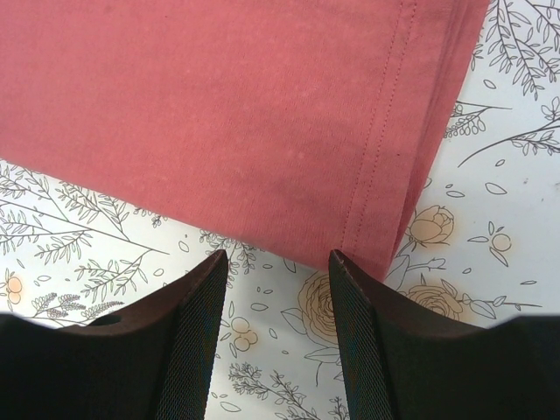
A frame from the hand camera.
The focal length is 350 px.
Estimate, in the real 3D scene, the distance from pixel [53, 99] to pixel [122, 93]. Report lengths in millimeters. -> ~44 mm.
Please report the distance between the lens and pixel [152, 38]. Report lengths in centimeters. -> ~17.4 cm.
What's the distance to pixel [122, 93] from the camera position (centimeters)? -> ~17.9 cm.
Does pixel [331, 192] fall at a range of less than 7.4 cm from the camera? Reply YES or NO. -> NO.
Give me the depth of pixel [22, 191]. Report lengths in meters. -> ~0.198 m.
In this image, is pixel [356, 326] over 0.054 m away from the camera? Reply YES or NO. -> YES.
